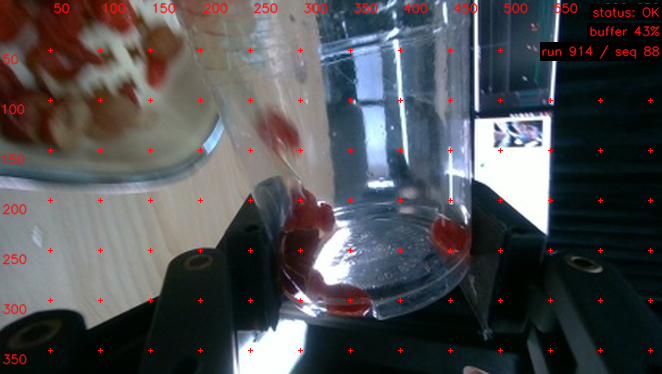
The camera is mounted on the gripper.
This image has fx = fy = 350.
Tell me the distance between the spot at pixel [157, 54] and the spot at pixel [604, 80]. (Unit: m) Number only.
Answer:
2.84
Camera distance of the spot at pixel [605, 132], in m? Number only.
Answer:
2.28
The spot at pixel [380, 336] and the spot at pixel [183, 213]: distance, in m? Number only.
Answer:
1.24
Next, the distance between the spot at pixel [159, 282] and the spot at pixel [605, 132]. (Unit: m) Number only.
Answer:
2.85
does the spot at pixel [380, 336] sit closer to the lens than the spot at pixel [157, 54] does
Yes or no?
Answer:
No
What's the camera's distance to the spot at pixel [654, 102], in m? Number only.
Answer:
2.17
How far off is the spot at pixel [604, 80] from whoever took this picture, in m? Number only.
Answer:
2.21
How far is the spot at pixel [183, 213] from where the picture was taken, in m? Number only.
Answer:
0.28
